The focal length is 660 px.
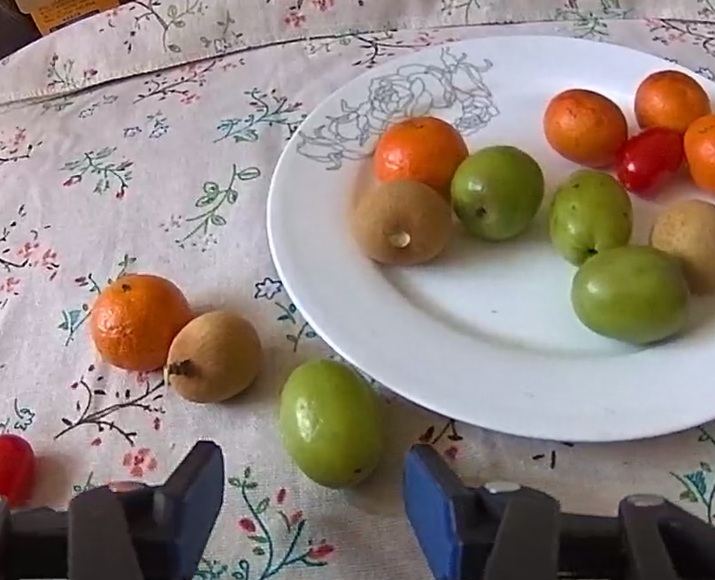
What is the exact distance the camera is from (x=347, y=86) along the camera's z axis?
27.4cm

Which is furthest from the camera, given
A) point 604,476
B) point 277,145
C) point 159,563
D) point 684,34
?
point 684,34

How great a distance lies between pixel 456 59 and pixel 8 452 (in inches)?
9.47

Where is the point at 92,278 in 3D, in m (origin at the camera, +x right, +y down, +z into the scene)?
(-0.105, -0.005, 0.248)

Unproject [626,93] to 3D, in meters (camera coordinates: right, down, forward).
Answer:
(0.117, -0.085, 0.260)

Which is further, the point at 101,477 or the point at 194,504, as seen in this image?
the point at 101,477

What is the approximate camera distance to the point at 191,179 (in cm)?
27.4

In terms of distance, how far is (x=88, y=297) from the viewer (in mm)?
242

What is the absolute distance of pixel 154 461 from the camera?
0.190 meters

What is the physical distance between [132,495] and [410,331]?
110 mm

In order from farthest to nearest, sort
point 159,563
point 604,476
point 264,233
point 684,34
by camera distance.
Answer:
1. point 684,34
2. point 264,233
3. point 604,476
4. point 159,563

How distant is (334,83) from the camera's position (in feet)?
1.000

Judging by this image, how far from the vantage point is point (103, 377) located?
0.705ft

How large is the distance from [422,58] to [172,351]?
175 mm

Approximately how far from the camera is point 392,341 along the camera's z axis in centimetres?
18.7

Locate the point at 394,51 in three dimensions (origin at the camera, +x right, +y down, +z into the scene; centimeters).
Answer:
(2.0, -12.1, 31.9)

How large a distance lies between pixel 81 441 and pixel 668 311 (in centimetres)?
18.5

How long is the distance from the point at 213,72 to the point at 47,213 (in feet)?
0.399

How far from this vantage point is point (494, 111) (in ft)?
0.875

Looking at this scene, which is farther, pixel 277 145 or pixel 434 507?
pixel 277 145

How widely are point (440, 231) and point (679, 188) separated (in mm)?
96

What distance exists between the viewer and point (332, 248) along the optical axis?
216mm

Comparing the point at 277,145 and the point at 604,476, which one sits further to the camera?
the point at 277,145
